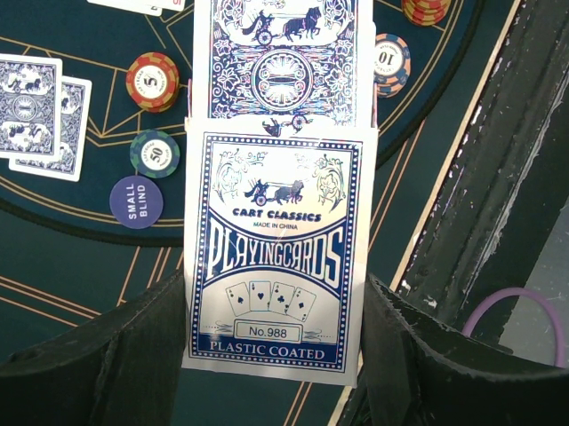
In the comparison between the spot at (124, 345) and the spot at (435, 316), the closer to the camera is the spot at (124, 345).
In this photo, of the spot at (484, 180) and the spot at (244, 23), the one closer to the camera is the spot at (244, 23).
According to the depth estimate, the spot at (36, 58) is 329 millimetres from the camera.
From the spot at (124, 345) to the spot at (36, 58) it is 342 millimetres.
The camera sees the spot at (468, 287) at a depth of 354 millimetres.
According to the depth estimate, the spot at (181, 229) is 347 millimetres from the camera.
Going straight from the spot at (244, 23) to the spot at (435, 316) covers 320 millimetres.
